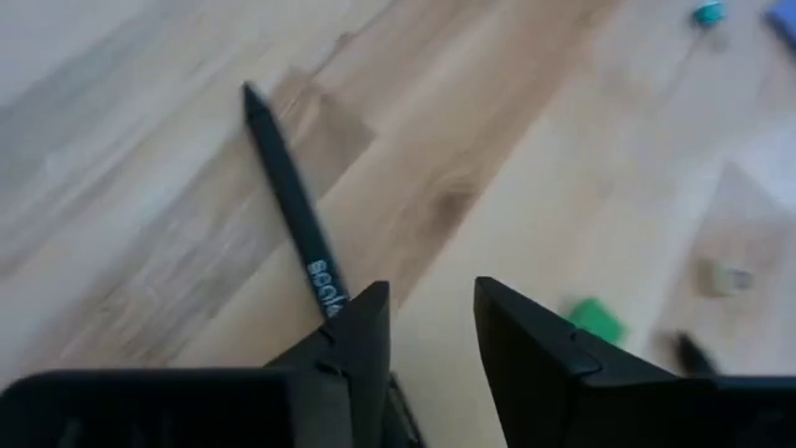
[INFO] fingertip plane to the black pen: 0.022 m
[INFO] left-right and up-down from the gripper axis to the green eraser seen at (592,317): Right: 0.060 m, down: 0.025 m
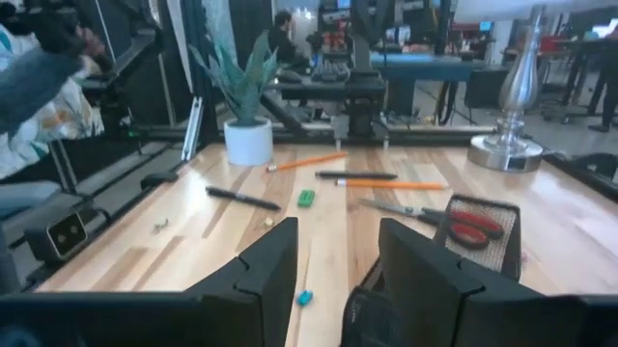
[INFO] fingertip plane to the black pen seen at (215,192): 0.367 m
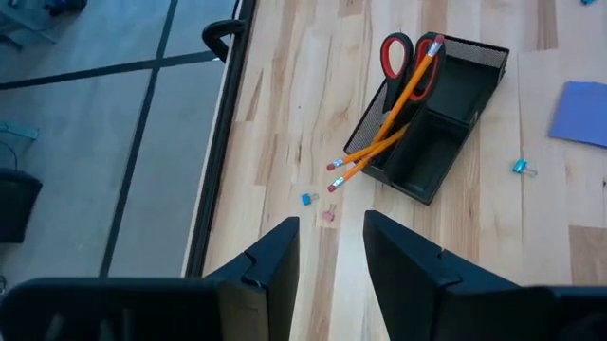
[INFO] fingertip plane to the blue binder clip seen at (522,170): 0.251 m
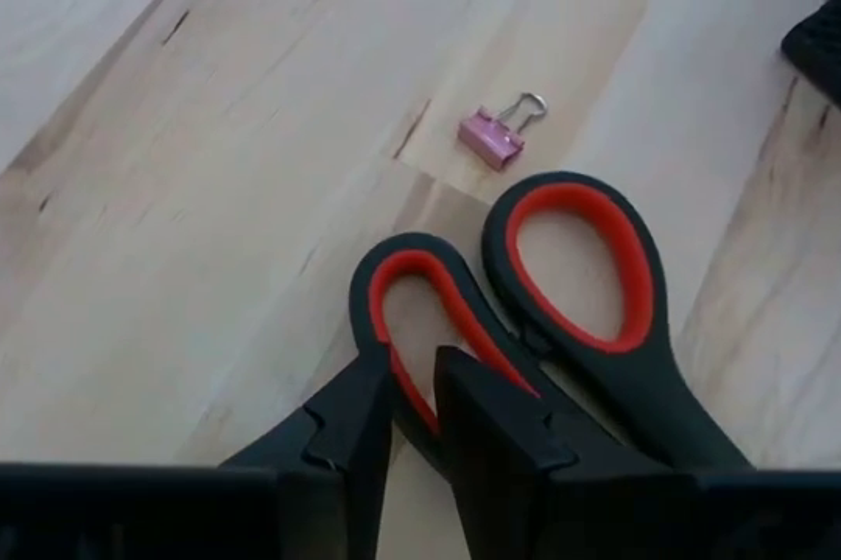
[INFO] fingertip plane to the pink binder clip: 0.039 m
